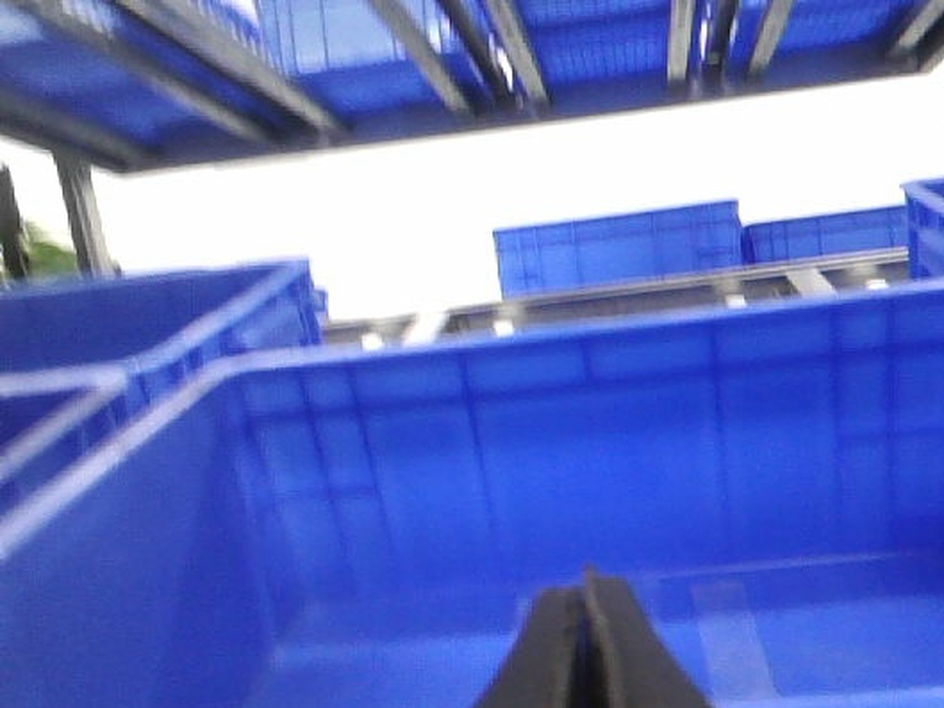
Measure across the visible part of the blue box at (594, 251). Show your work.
True size: about 42.7 cm
Opposite edges: (498, 264), (738, 234)
Size in pixels = sqrt((738 - 498)^2 + (264 - 234)^2) = 242 px
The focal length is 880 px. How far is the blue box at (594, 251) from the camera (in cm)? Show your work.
Distance from the camera = focal length * true size / size in pixels = 880 * 42.7 / 242 = 155.3 cm
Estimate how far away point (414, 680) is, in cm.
47.8
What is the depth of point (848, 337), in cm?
47.9
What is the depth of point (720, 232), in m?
1.542
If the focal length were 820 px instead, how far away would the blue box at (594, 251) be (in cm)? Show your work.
Distance from the camera = focal length * true size / size in pixels = 820 * 42.7 / 242 = 144.7 cm
